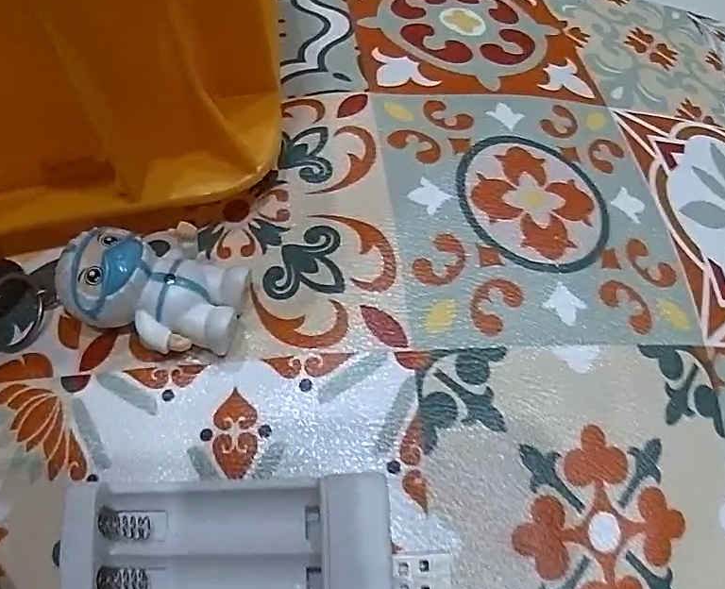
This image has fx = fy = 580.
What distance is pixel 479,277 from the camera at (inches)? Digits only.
6.5
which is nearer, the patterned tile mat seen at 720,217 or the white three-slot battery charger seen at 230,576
white three-slot battery charger
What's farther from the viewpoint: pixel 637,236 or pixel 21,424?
pixel 637,236
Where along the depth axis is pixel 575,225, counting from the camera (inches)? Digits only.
6.9
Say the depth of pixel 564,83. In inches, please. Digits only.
8.4
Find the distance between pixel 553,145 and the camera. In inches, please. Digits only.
7.6
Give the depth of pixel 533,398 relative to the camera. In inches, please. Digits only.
5.8
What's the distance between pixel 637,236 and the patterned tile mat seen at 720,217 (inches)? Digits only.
1.8
